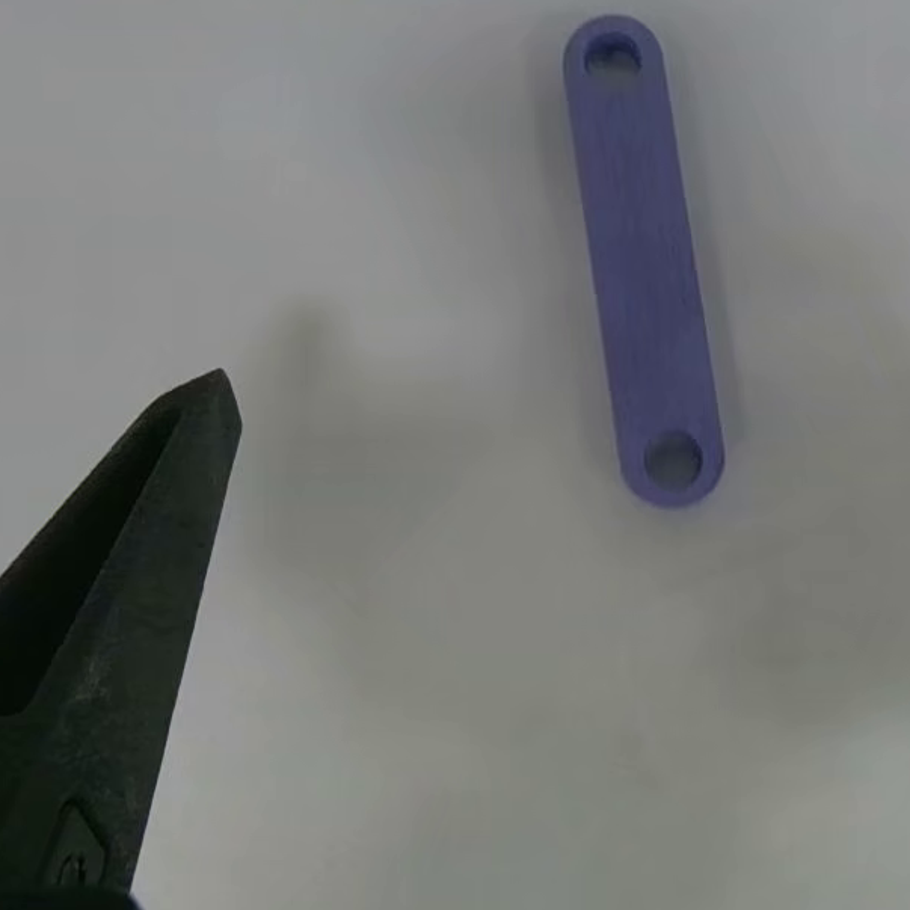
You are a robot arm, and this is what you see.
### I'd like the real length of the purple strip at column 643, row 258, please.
8.7 centimetres end to end.

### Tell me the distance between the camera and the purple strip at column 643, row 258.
The purple strip at column 643, row 258 sits about 16.8 centimetres away.

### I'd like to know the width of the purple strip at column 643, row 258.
1.8 centimetres or so.

